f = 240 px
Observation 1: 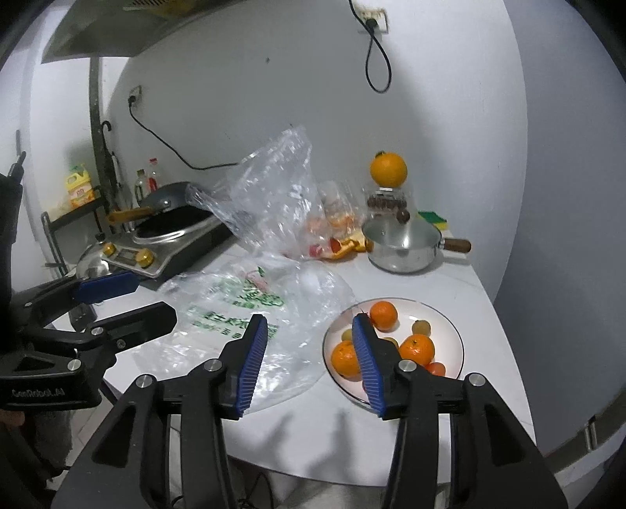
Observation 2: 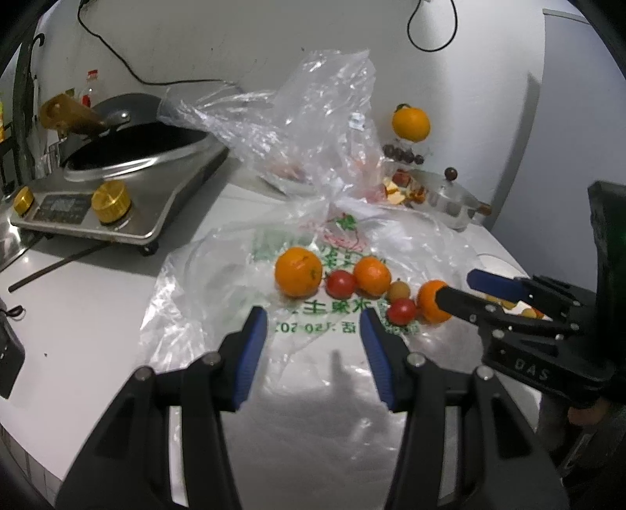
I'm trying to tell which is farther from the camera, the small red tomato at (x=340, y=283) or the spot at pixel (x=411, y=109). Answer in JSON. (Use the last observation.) {"estimate": "spot at pixel (x=411, y=109)"}
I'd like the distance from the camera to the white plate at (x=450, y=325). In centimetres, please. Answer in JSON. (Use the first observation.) {"estimate_cm": 27.2}
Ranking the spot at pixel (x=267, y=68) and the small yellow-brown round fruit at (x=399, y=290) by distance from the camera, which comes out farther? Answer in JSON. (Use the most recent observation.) {"estimate": "spot at pixel (x=267, y=68)"}
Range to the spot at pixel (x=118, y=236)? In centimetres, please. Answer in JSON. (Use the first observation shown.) {"estimate_cm": 57.1}
